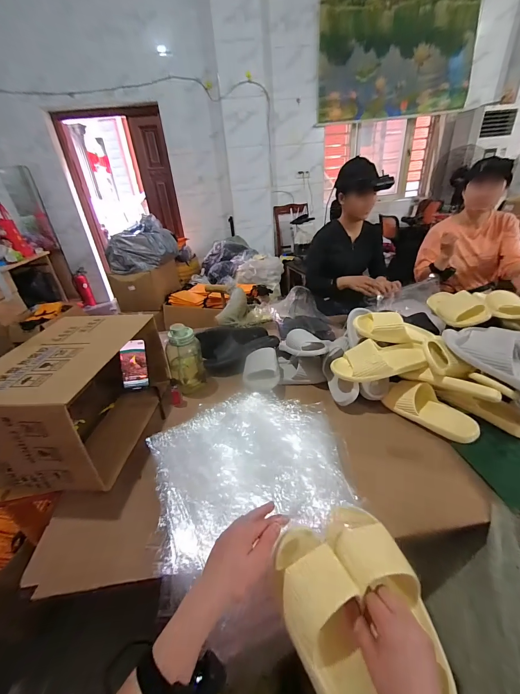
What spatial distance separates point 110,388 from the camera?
2.732 feet

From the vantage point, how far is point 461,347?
2.251ft

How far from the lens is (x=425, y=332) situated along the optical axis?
2.742 feet

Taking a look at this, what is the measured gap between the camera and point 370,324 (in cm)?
80.7

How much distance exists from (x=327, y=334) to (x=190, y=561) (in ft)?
2.925

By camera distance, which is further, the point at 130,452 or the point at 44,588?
the point at 130,452

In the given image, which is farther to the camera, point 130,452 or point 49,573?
point 130,452

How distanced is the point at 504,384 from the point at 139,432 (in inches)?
35.93

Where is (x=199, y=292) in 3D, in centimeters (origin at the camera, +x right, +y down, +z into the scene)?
(-59.7, -53.7, 278.4)

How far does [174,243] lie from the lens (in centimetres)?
262.1

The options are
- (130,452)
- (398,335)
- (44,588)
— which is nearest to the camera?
(44,588)

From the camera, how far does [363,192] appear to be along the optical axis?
4.228ft

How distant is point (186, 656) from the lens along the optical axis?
31.6 centimetres

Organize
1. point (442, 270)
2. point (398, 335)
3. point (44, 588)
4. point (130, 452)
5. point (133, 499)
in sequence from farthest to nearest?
point (442, 270) → point (398, 335) → point (130, 452) → point (133, 499) → point (44, 588)

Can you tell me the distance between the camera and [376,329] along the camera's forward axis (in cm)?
79.7

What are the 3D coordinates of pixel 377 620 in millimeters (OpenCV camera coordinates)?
(147, 342, 351)

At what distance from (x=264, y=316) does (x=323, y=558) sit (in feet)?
4.221

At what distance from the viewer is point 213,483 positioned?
595mm

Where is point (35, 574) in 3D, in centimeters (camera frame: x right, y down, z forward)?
(-39.7, 40.2, 49.8)

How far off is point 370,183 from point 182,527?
4.750 feet

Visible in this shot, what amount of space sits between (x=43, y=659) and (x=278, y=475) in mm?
1057

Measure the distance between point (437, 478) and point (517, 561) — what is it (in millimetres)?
191

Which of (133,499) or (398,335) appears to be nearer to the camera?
(133,499)
